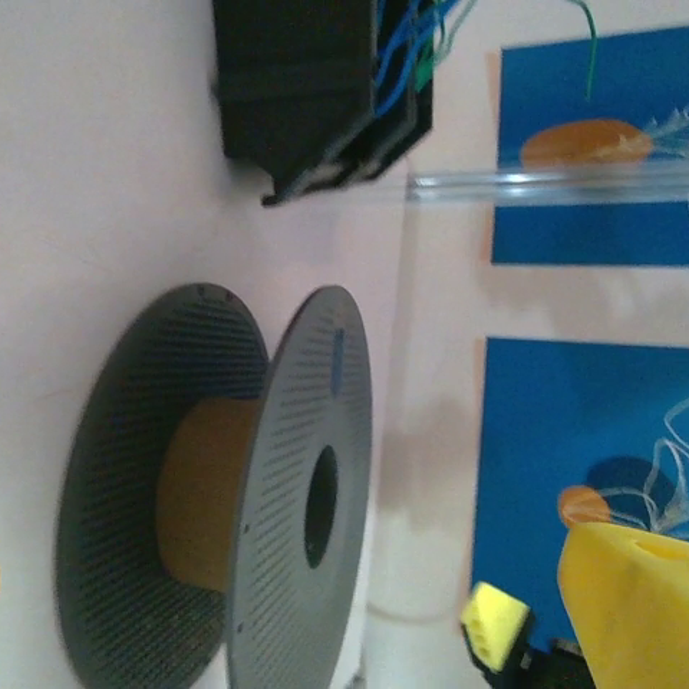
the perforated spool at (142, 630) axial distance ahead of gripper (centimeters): 8.9
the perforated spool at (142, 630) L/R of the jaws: left
